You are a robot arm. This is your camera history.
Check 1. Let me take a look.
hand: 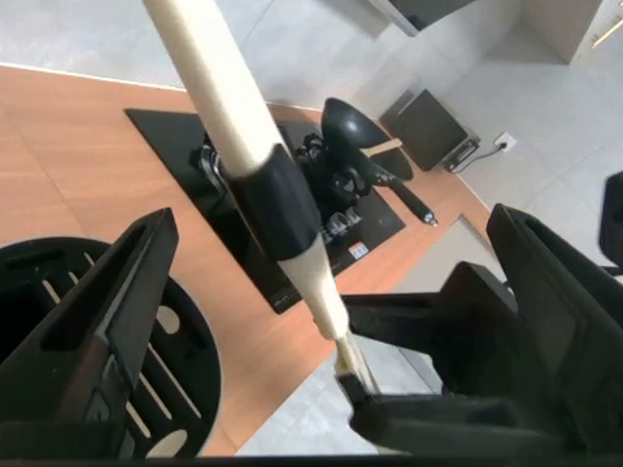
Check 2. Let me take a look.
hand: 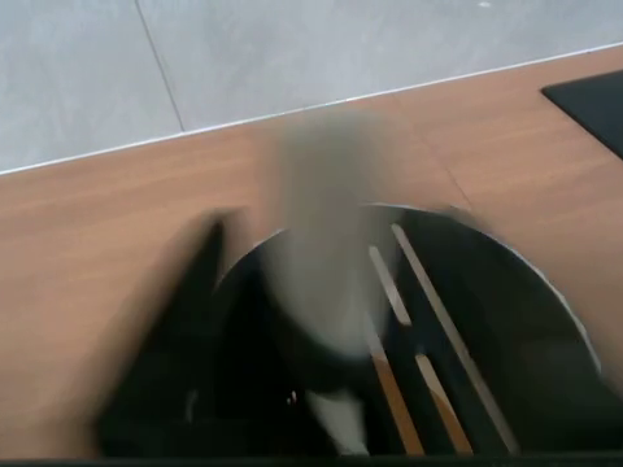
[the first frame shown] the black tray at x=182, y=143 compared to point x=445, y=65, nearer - the black tray at x=182, y=143
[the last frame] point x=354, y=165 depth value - 0.54 metres
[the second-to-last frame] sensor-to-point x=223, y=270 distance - 0.61 metres
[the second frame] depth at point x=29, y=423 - 0.34 metres
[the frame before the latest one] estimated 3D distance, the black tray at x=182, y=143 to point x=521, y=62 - 1.80 metres
